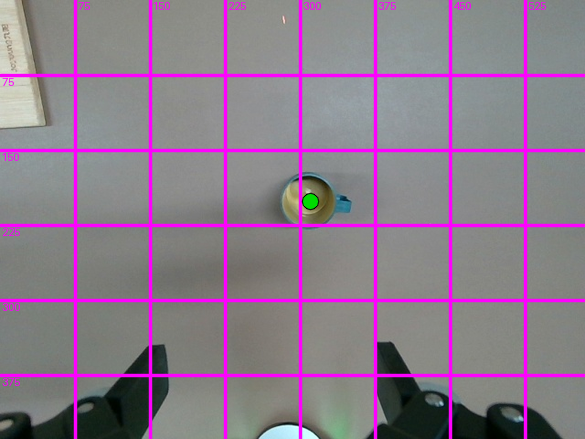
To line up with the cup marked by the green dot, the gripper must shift right.
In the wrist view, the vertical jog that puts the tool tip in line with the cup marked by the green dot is 4 cm up.
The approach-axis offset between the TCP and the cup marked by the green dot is 45 cm.
